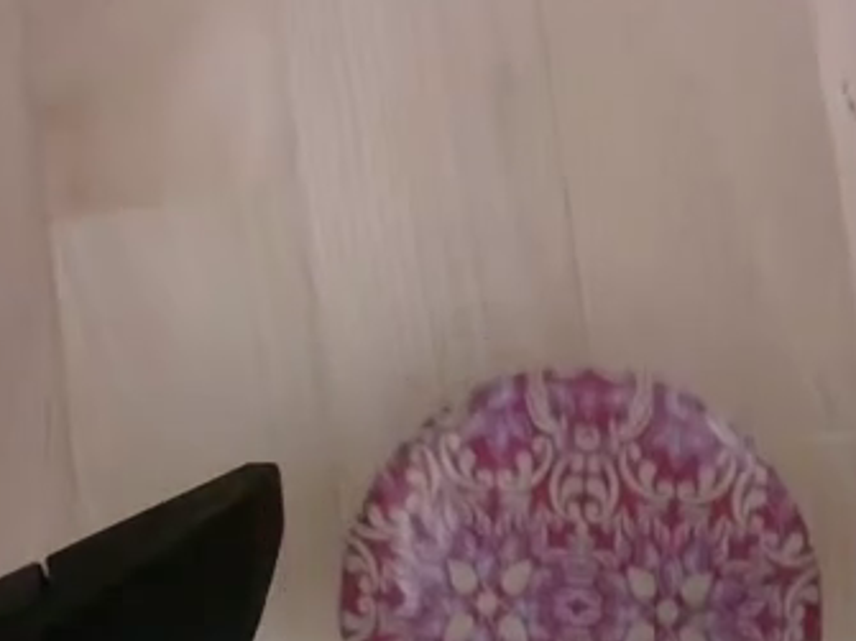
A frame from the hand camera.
Operator: Give me the in-plane correction for aiming the gripper at the round pink patterned candle holder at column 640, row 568. (Unit: cm)
Robot: Jog 0.8 cm to the right and 0.4 cm down.
Operator: Depth to the round pink patterned candle holder, please. (Unit: cm)
Robot: I'd say 10.3 cm.
